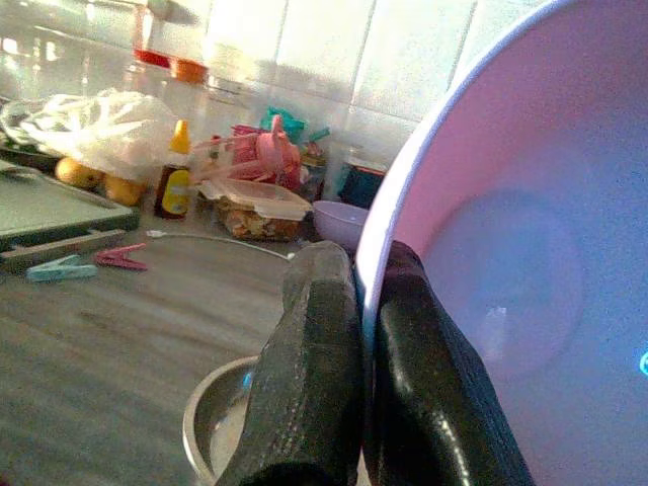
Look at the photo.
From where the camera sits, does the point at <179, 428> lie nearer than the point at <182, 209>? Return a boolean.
true

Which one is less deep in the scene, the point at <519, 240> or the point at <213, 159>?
Measured from the camera, the closer of the point at <519, 240> and the point at <213, 159> is the point at <519, 240>.

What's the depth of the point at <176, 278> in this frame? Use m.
The point at <176, 278> has a depth from the camera of 0.435 m.

